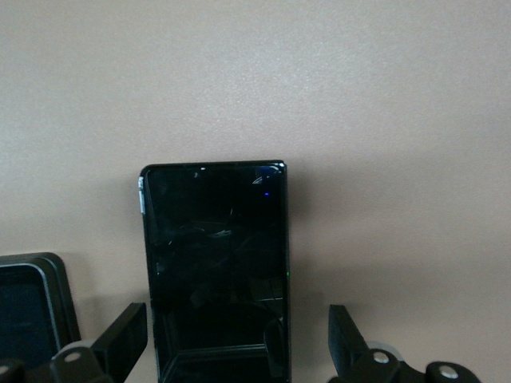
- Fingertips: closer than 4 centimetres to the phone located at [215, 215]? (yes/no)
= no
